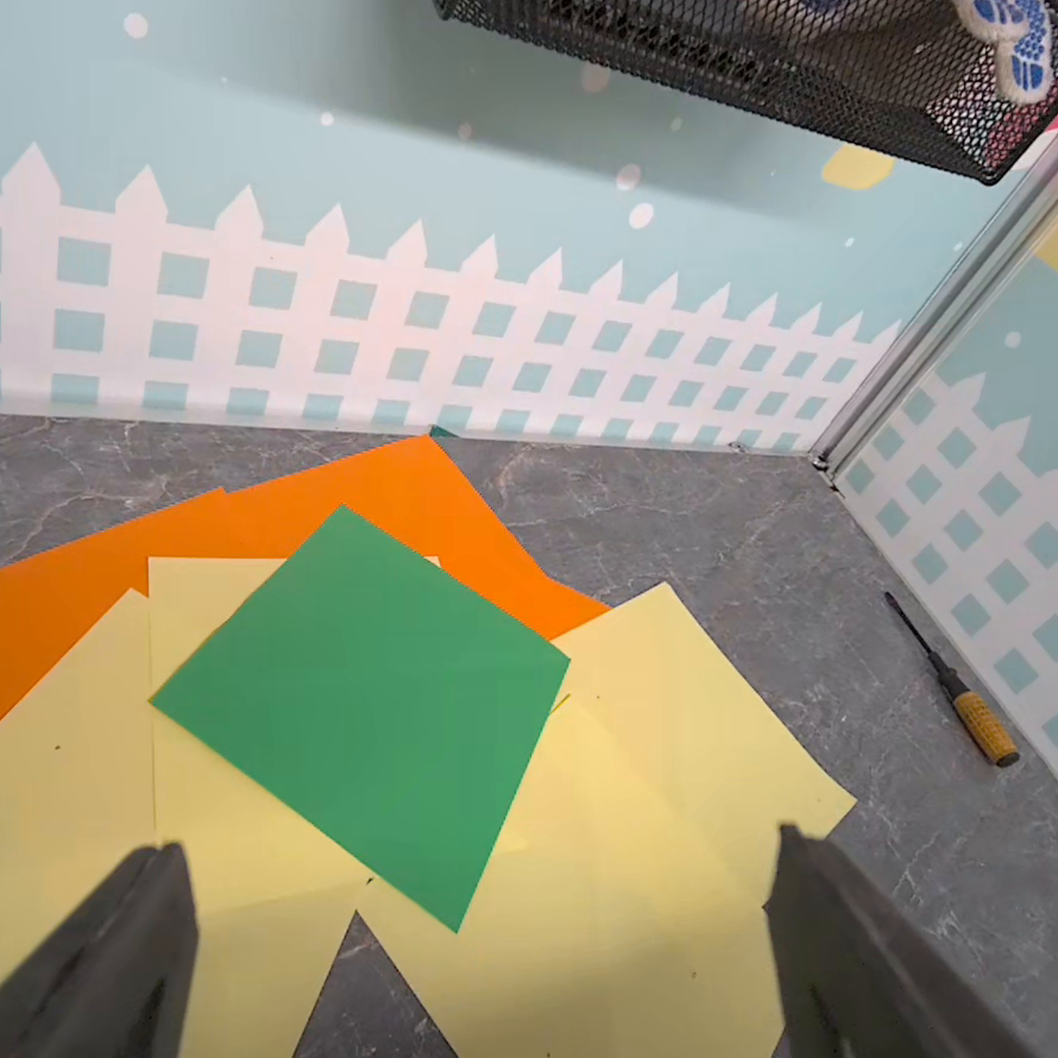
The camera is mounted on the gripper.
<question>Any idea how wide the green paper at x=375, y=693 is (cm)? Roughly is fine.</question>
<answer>About 19 cm.</answer>
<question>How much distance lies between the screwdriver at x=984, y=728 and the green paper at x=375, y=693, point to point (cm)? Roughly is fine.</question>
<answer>About 50 cm.</answer>
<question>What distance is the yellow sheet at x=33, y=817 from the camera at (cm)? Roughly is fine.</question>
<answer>About 37 cm.</answer>
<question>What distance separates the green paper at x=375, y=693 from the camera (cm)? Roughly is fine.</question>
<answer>About 47 cm.</answer>
